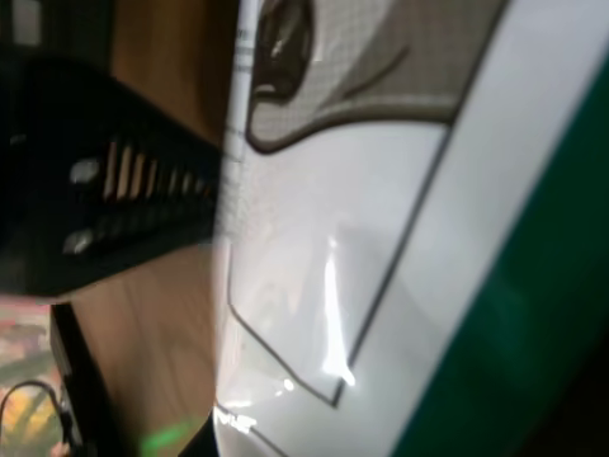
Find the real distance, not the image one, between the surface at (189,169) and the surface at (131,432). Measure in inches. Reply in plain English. 11.4 in or so.
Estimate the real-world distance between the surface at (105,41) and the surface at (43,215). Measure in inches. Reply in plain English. approx 8.8 in
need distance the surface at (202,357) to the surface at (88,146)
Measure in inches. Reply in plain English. Best guess: 5.5 in.
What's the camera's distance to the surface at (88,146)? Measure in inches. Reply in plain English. The depth is 4.2 in.
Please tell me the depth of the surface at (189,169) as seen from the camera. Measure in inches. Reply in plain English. The surface at (189,169) sits about 5.0 in away.
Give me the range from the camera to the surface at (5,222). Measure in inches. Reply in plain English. I'd say 4.0 in.
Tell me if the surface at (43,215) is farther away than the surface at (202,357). Nope
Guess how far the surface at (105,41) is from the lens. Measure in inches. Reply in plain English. The camera is 10.9 in from the surface at (105,41).
